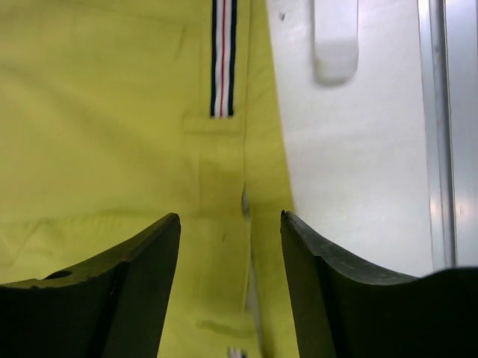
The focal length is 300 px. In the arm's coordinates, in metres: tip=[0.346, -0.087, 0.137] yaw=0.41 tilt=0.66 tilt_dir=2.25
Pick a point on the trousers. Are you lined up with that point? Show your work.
Trousers: at (112, 112)
Spot straight below the gripper: (259, 175)
Offset right in the picture ≈ -0.131 m
Offset up in the picture ≈ 0.053 m
Picture right, in the arm's axes = (cos(yaw), sin(yaw)) = (cos(0.41), sin(0.41)) = (0.917, 0.399)
Picture up, in the arm's axes = (-sin(yaw), cos(yaw)) = (-0.399, 0.917)
Move = offset right × picture right + offset up × picture up = -0.131 × (0.917, 0.399) + 0.053 × (-0.399, 0.917) = (-0.141, -0.004) m
Target = tip + move = (0.346, -0.087) + (-0.141, -0.004) = (0.205, -0.091) m
Distance to move = √((-0.141)² + (-0.004)²) = 0.141 m
Lined up (within 0.02 m)? 0.141 ≥ 0.02, so no
